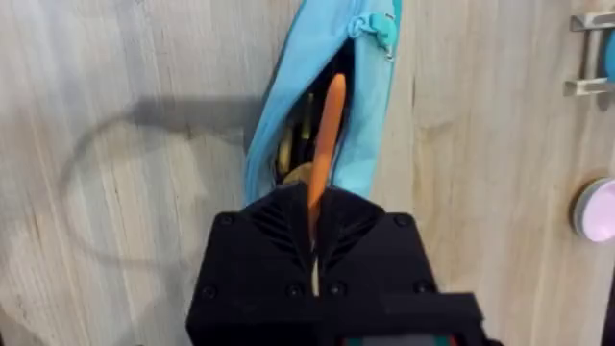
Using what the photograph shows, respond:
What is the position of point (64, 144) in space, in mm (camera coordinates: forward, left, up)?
(271, 190, 18)

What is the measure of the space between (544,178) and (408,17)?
25.2cm

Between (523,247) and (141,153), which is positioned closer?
(141,153)

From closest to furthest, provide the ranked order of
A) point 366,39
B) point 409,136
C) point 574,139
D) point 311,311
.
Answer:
point 311,311
point 366,39
point 409,136
point 574,139

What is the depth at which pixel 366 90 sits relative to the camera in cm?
23.3

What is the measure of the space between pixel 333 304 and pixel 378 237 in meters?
0.048

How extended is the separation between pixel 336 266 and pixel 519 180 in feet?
1.151

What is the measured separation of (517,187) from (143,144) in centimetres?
39.2

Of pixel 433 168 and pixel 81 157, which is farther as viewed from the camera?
pixel 433 168

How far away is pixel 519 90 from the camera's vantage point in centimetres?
37.3

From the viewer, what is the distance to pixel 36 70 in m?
0.255

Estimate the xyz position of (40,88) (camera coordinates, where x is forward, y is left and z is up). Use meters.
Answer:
(0.258, 0.199, 0.058)

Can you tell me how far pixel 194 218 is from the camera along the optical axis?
0.311 metres

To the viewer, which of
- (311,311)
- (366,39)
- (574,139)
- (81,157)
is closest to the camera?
(311,311)

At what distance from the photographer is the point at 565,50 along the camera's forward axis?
0.378 meters

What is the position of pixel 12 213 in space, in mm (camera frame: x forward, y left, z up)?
(272, 232, -36)

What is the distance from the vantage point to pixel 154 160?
29.1 centimetres

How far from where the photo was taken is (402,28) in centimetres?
32.3

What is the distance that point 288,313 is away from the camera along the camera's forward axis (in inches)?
4.27

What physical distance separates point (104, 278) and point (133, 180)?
91 mm

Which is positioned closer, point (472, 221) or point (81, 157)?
point (81, 157)

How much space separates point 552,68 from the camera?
1.241ft

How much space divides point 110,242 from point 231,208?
0.102 metres
